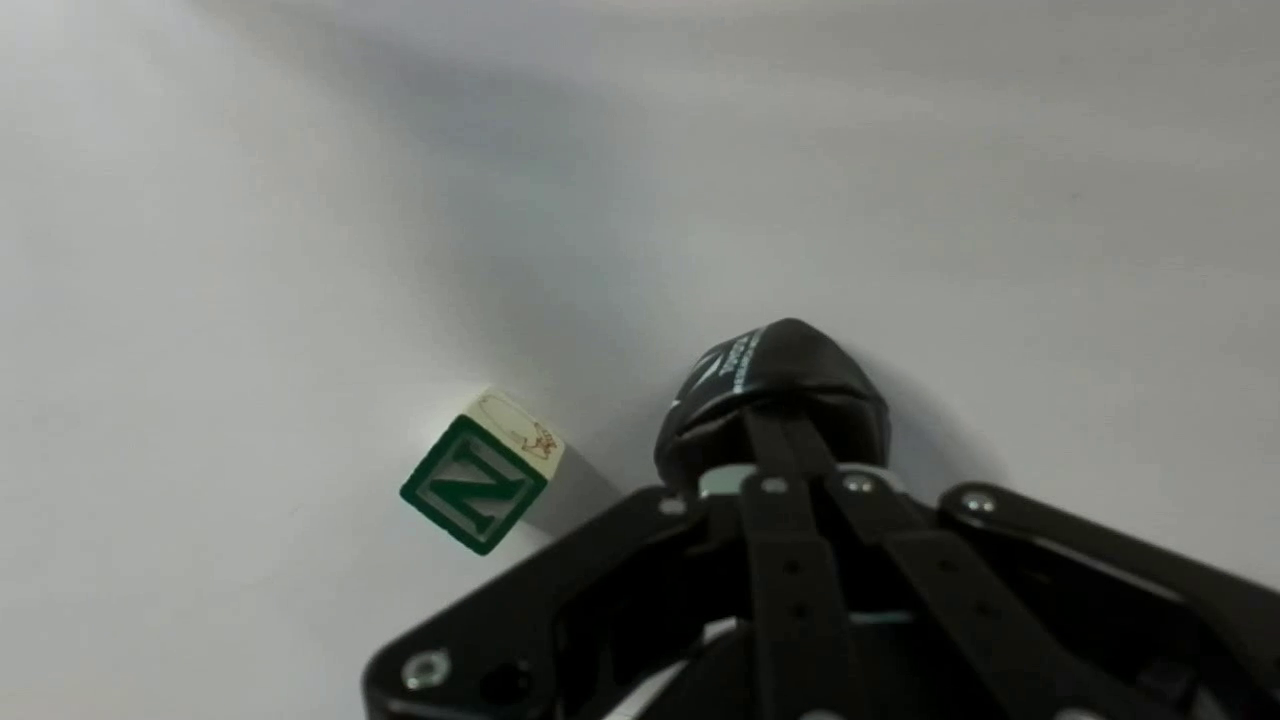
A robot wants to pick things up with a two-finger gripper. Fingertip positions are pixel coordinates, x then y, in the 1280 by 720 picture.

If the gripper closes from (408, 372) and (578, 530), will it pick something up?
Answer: Yes

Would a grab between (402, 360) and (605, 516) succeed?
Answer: Yes

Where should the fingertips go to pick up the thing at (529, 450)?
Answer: [[423, 396], [565, 507]]

